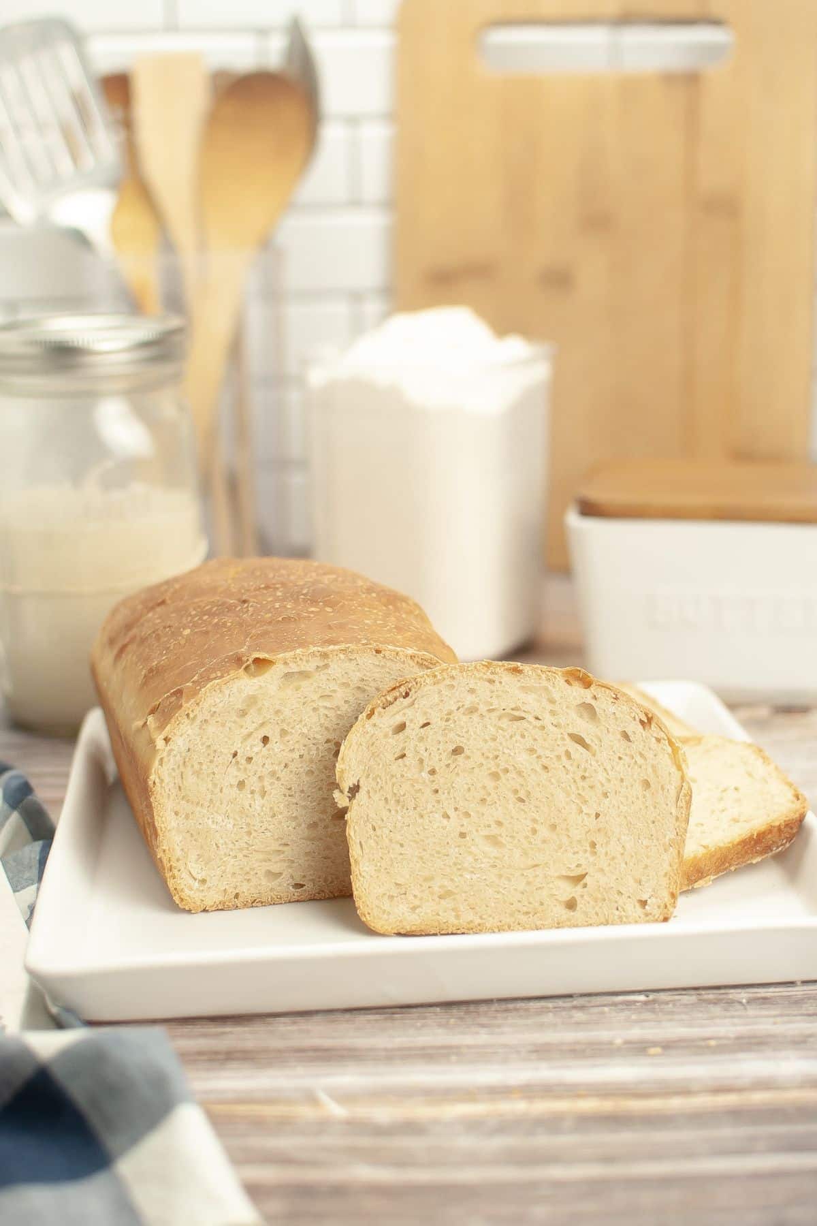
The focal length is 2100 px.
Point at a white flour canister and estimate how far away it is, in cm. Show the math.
Position in the image: (436, 472)
Edges: (402, 315), (478, 656)
Size in the image = √((478 − 402)² + (656 − 315)²) = 349 px
Real size ≈ 16.0 cm
Depth = focal length × real size ÷ size in the image = 2100 × 16.0 ÷ 349 = 96.3 cm
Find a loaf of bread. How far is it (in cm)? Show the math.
Position in the image: (249, 720)
Edges: (193, 908), (298, 560)
Size in the image = √((298 − 193)² + (908 − 560)²) = 363 px
Real size ≈ 13.0 cm
Depth = focal length × real size ÷ size in the image = 2100 × 13.0 ÷ 363 = 75.2 cm
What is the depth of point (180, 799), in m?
0.742
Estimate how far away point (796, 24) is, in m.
1.068
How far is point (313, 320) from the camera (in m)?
1.175
